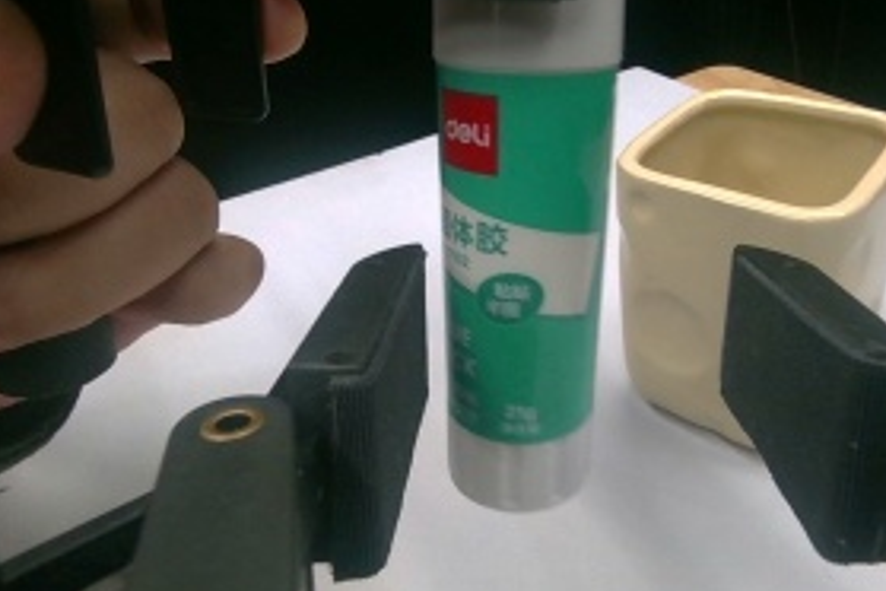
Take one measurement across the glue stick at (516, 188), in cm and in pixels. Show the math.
Actual size ≈ 1.8 cm
Opposite edges: (443, 184), (605, 194)
Size in the image = √((605 - 443)² + (194 - 184)²) = 162 px
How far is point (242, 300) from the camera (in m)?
0.155
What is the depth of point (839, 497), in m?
0.088
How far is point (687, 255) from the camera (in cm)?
22.2
